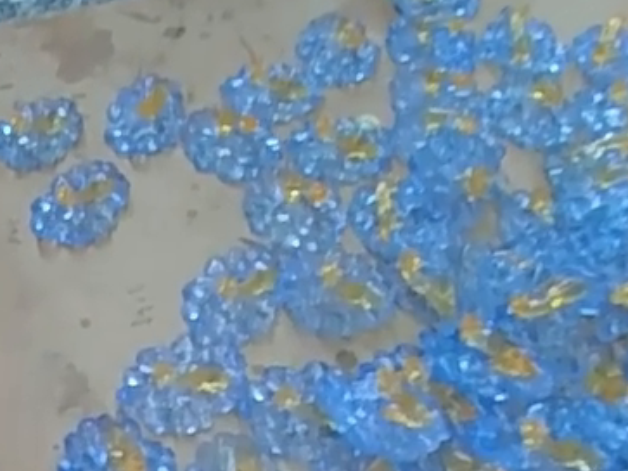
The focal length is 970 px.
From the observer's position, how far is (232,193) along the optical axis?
34.9 cm

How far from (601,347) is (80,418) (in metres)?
0.156

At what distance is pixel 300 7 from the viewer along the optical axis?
41.5cm

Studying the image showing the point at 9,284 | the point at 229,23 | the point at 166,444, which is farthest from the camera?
the point at 229,23

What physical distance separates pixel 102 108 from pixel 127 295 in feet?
0.284

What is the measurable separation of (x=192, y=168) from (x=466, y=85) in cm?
11.2

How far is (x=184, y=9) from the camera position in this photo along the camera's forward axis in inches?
16.08

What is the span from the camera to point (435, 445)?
0.281 m

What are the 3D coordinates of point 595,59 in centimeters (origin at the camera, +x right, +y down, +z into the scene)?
(10.9, -7.0, 39.9)

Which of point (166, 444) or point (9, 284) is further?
point (9, 284)

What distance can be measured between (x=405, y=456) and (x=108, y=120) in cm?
17.0

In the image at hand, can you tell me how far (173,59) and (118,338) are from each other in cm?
13.0

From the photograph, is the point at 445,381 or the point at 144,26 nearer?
the point at 445,381

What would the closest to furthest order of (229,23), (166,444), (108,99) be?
(166,444) < (108,99) < (229,23)

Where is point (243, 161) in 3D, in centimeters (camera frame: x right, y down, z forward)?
(-2.6, -2.7, 35.6)

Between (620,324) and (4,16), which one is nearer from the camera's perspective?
(620,324)

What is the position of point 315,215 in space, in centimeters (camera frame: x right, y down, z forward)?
(0.0, -0.7, 34.0)

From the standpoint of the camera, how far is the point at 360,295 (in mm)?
316

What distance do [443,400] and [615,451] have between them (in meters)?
0.045

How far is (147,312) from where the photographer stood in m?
0.318

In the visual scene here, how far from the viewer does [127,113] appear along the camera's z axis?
1.195 ft

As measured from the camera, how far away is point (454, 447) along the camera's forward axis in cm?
28.4

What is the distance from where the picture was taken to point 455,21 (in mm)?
408
